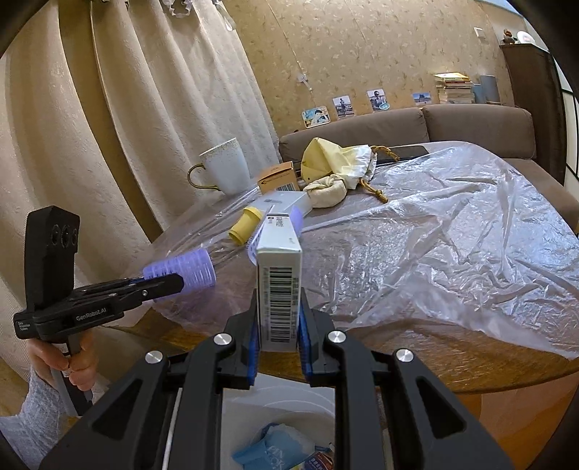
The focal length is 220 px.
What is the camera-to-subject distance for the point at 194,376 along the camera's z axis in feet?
0.180

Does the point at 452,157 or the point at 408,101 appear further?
the point at 408,101

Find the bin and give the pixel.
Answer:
(282,401)

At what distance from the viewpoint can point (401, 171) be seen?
10.84 inches

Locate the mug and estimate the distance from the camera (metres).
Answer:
(226, 169), 0.440 metres

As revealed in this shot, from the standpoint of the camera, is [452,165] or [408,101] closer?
[452,165]

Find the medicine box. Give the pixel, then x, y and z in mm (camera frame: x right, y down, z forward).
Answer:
(278, 289), at (0, 17, 81)

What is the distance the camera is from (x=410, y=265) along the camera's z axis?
0.480 feet

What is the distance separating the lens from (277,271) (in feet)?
0.260

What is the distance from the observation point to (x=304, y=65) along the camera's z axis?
3.833ft

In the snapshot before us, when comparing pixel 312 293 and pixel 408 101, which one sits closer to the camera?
pixel 312 293

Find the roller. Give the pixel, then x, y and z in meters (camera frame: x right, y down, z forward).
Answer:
[188, 269], at (-0.082, 0.025, 0.190)

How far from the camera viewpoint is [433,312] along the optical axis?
109 millimetres

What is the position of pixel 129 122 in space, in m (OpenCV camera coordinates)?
(-0.431, -0.344, 0.459)

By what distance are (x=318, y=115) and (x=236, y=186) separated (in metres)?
1.206

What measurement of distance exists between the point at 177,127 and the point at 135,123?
0.229 m

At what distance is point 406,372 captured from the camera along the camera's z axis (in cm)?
5.3

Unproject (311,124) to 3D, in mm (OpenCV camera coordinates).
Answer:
(220, -824, 1384)

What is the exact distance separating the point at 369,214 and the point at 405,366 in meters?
0.189

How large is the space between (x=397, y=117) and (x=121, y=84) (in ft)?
4.272

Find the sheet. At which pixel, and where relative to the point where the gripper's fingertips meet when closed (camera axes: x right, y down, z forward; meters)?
[452,235], offset (0.147, -0.043, 0.019)

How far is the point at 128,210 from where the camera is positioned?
0.433 m
